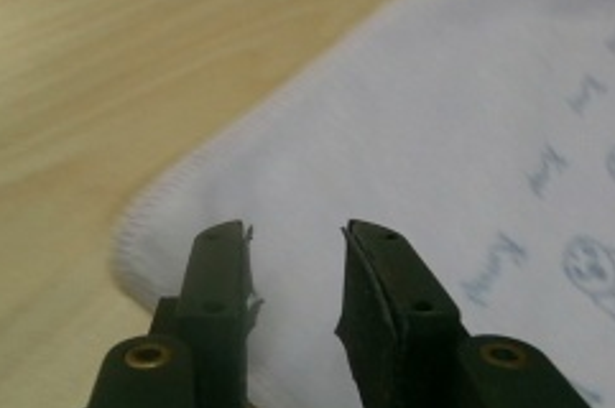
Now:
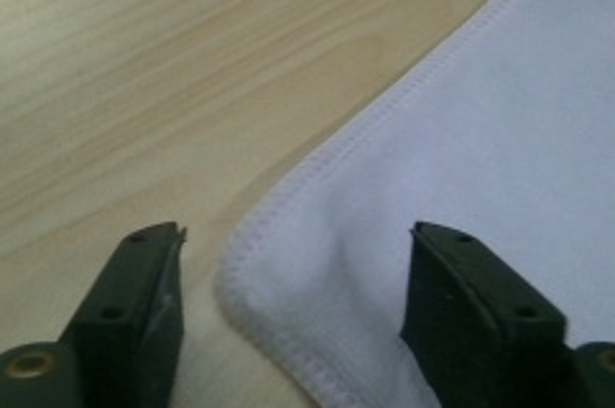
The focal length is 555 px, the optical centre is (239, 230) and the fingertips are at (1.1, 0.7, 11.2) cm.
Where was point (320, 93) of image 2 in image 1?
[205, 95]
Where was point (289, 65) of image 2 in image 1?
[181, 72]
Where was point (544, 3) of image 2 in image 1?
[396, 32]
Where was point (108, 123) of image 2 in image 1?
[22, 114]
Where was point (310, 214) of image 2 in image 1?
[191, 199]
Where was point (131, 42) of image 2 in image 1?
[44, 49]
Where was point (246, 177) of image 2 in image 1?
[139, 161]
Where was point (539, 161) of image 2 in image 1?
[385, 154]
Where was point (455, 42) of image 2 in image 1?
[320, 59]
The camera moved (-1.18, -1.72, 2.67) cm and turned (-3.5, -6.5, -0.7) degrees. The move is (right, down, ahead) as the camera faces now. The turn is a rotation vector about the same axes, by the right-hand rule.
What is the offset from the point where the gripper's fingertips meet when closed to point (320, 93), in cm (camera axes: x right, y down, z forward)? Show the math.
Same point in image 1: (205, 95)
Lens distortion: small
Corrected for the turn = (205, 95) rotated by (3.5, 6.5, 0.7) degrees = (270, 58)
Parallax in x = 270 - 320 = -50 px
Pixels from centre = 270 - 239 = 31 px
Depth = (focal length * move right - pixels from centre * move ahead) / parallax = (555 * (-1.18) - 31 * 2.67) / (-50) = (-654.9 - 82.77) / (-50) = -737.67 / (-50) = 14.8 cm
Right of the camera = (x - centre x) * depth / focal length = (320 - 239) * 14.8 / 555 = 2.2 cm
Down from the camera = (y - centre y) * depth / focal length = (93 - 230) * 14.8 / 555 = -3.7 cm
From the fingertips = (right, down, depth) - fingertips = (2.2, -3.7, 14.8) - (1.1, 0.7, 11.2) = (1.1, -4.4, 3.6) cm
Between the fingers? no
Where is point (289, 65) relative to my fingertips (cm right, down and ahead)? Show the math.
Same point in image 1: (181, 72)
Lens distortion: small
Corrected for the turn = (181, 72) rotated by (3.5, 6.5, 0.7) degrees = (246, 35)
Parallax in x = 246 - 289 = -43 px
Pixels from centre = 246 - 239 = 7 px
Depth = (focal length * move right - pixels from centre * move ahead) / parallax = (555 * (-1.18) - 7 * 2.67) / (-43) = (-654.9 - 18.69) / (-43) = -673.59 / (-43) = 15.7 cm
Right of the camera = (x - centre x) * depth / focal length = (289 - 239) * 15.7 / 555 = 1.4 cm
Down from the camera = (y - centre y) * depth / focal length = (65 - 230) * 15.7 / 555 = -4.7 cm
From the fingertips = (right, down, depth) - fingertips = (1.4, -4.7, 15.7) - (1.1, 0.7, 11.2) = (0.3, -5.4, 4.5) cm
Between the fingers? no
